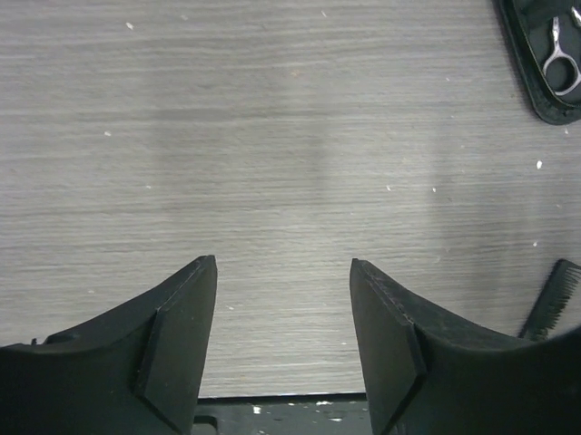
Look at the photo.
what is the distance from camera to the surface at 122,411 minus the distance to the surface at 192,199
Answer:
-8.7 inches, approximately.
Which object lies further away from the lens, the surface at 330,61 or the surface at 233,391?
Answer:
The farther one is the surface at 233,391.
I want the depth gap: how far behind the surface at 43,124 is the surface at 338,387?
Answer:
My estimate is 2.3 inches.
